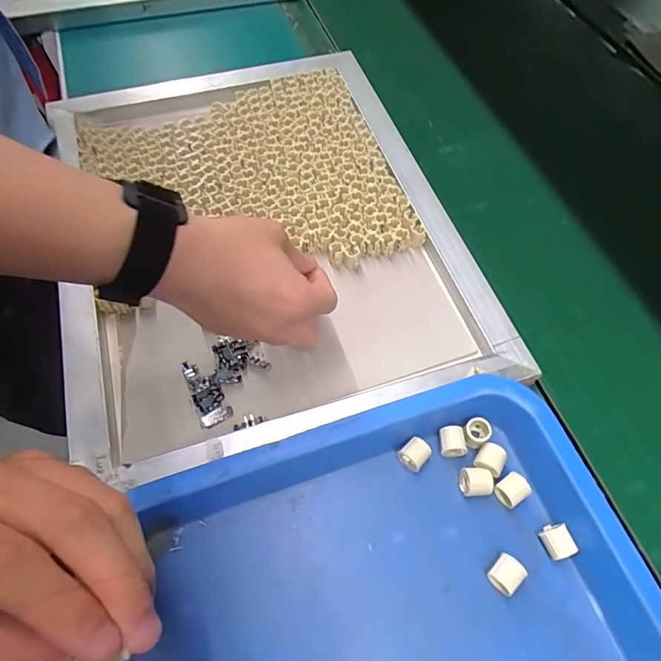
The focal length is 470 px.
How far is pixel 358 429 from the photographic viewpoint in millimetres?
342

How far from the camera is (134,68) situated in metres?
0.75

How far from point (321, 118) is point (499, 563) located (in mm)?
461

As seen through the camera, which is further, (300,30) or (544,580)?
(300,30)

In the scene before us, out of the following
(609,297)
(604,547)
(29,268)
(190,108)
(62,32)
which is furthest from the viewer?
(62,32)

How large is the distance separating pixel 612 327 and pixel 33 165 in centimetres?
47.7

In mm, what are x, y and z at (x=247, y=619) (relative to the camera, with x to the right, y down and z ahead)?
(-55, 192, 314)

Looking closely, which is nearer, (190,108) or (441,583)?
(441,583)

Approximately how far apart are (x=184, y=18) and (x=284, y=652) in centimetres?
78.0

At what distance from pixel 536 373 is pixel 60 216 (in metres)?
0.35

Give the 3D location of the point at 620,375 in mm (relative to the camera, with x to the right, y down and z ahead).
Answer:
(262, 41, 427)

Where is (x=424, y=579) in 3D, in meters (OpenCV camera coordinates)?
(0.065, 0.171, 0.324)

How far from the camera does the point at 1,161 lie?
225 mm

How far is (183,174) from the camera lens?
0.49m

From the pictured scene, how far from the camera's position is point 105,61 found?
740 millimetres

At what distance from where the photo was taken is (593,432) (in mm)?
390

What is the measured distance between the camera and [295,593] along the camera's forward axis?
32.1 centimetres

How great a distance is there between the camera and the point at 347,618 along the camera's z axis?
0.32 metres

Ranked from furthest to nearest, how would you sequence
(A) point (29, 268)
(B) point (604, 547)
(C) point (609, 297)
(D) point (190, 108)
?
(D) point (190, 108)
(C) point (609, 297)
(B) point (604, 547)
(A) point (29, 268)

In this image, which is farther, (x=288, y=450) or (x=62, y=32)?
(x=62, y=32)

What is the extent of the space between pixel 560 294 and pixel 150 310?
1.283 ft

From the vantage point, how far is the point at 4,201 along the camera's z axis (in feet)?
0.77

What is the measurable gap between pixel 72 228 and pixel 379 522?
27.2 centimetres
